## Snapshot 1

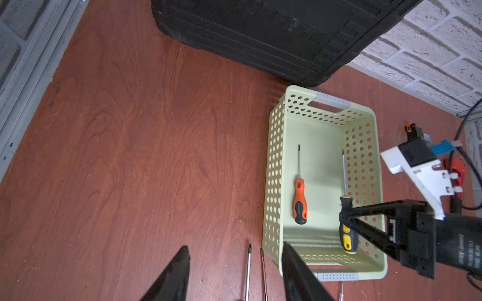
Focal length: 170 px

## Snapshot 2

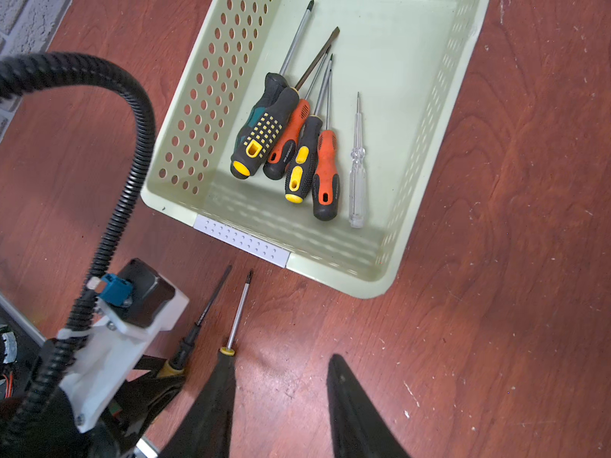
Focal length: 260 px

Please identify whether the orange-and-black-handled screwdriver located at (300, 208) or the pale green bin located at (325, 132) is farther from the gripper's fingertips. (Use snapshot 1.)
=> pale green bin
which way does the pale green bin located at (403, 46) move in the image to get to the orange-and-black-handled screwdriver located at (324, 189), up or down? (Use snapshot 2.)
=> down
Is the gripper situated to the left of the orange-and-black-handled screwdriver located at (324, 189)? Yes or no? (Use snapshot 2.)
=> yes
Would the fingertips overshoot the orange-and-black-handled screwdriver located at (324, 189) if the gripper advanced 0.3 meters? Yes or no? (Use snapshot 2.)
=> yes
